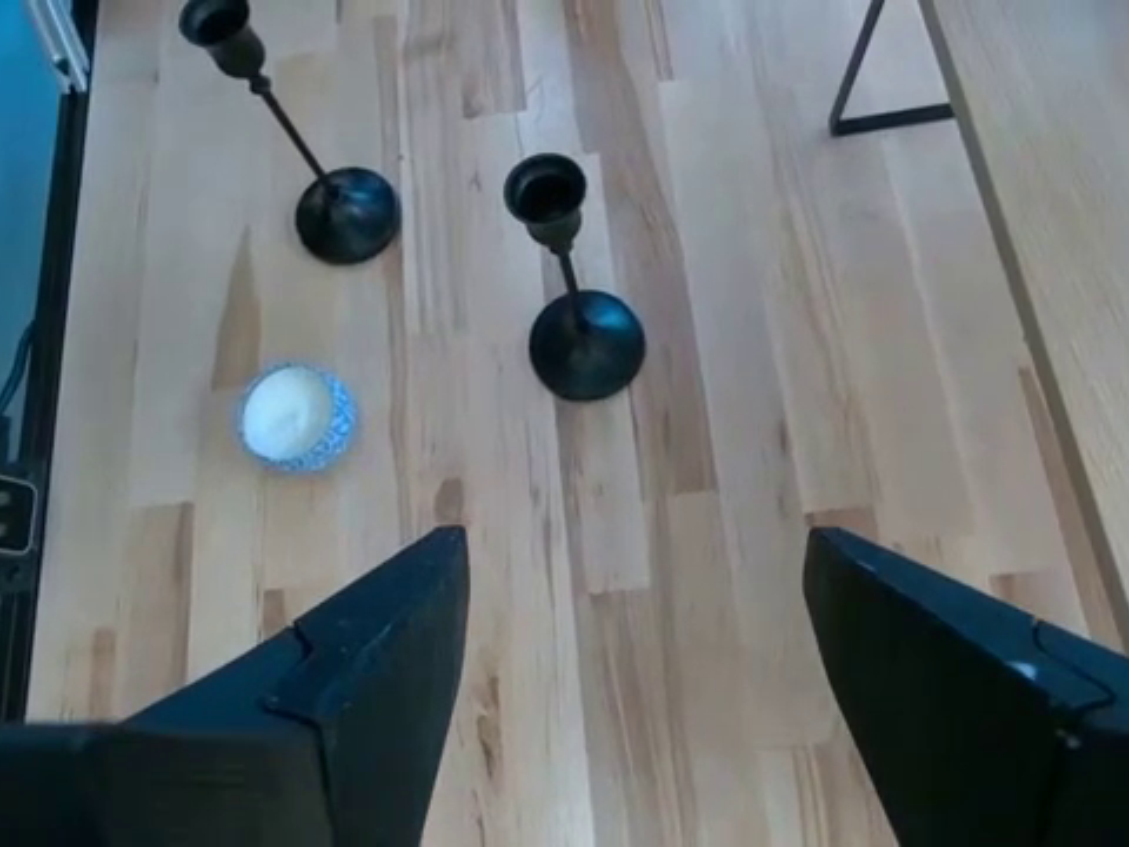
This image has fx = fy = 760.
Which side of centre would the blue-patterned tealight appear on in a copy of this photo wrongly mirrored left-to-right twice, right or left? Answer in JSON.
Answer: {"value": "left"}
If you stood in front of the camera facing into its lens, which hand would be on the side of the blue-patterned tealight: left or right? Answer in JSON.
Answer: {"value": "right"}
